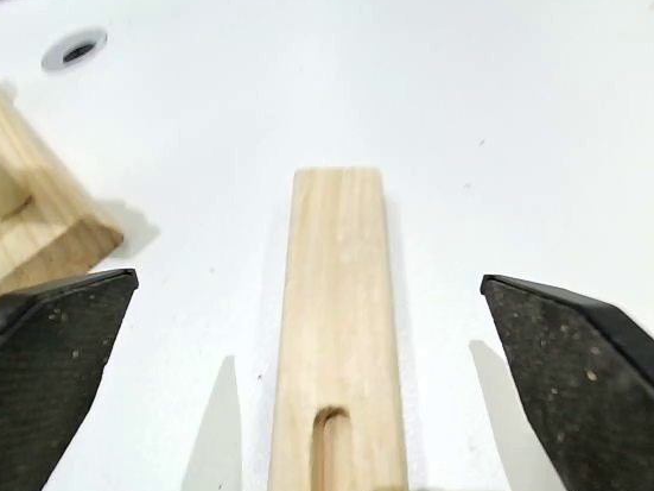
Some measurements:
Question: At what distance from the camera does the spot at x=164, y=483 appear, in centimetres? A rough figure will do. Don't use digits.
Answer: Twelve centimetres

Question: I want to know how far the spot at x=93, y=395 is from the camera. Report lengths in centimetres. A rough figure will do. Don't use digits.
Answer: Eight centimetres

Question: Please identify which of the spot at x=177, y=373 and the spot at x=139, y=232 is nearest the camera.
Answer: The spot at x=177, y=373

